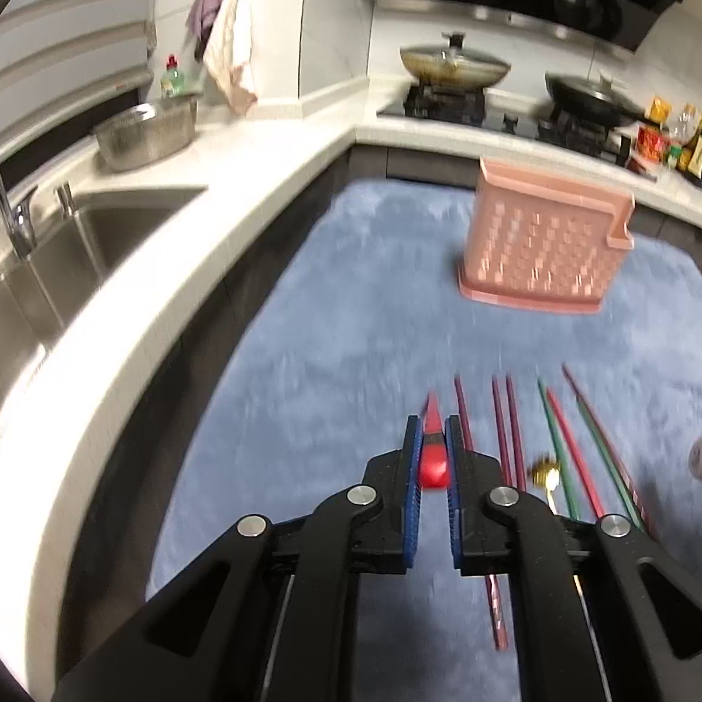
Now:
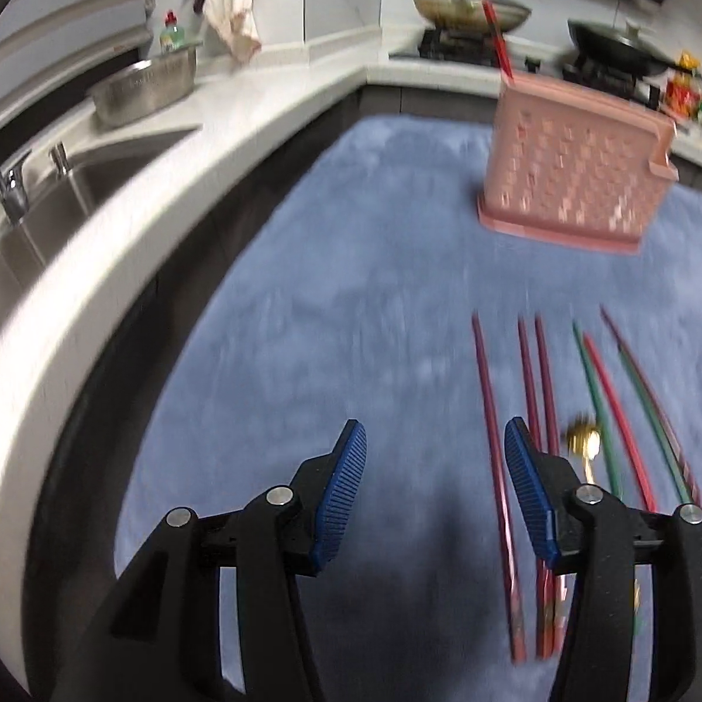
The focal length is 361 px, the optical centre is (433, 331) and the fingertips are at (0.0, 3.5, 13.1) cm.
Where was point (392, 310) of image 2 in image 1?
[389, 372]
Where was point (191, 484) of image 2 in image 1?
[229, 514]
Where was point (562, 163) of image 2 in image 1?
[530, 243]
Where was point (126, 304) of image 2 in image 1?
[157, 362]
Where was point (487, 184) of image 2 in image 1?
[466, 257]
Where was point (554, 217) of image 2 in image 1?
[524, 287]
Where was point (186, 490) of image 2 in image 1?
[224, 520]
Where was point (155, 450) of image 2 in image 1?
[191, 487]
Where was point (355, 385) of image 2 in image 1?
[363, 435]
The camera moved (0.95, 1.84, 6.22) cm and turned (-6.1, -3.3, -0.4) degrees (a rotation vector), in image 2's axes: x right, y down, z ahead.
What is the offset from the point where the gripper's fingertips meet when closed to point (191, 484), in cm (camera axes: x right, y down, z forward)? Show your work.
Match in image 1: (229, 514)
Lens distortion: too large to triangulate
Depth ≈ 17.5 cm
Right of the camera ≈ -15.3 cm
Down from the camera ≈ 9.7 cm
From the fingertips = (right, down, depth) − fingertips = (-15.3, 9.7, 17.5) − (0.0, 3.5, 13.1) = (-15.3, 6.2, 4.4) cm
Between the fingers? no
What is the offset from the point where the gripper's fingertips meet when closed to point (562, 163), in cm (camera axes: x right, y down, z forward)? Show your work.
Match in image 1: (530, 243)
Lens distortion: too large to triangulate
Depth ≈ 27.3 cm
Right of the camera ≈ 11.1 cm
Down from the camera ≈ -14.6 cm
From the fingertips = (right, down, depth) − fingertips = (11.1, -14.6, 27.3) − (0.0, 3.5, 13.1) = (11.1, -18.1, 14.2) cm
Between the fingers? no
